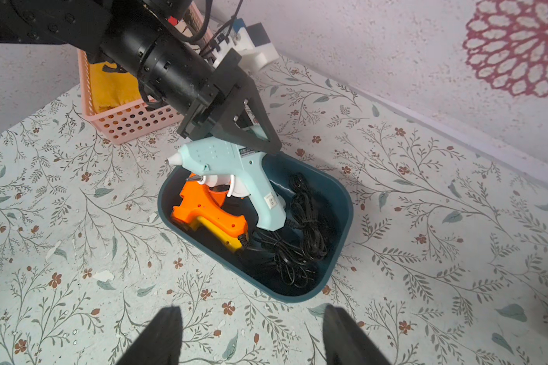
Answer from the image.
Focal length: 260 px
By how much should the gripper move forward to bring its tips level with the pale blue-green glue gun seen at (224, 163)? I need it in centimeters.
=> 18.0 centimeters
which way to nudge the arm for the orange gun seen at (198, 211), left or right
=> Left
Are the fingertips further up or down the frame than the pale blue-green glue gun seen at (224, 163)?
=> Down
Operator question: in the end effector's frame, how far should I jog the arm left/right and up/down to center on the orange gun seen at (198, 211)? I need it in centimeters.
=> Left 7.5 centimeters, then down 11.5 centimeters
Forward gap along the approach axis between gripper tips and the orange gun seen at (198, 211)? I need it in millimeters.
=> 238 millimeters
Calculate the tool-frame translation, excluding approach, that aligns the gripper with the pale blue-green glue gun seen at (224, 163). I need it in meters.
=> Left 0.029 meters, then down 0.020 meters
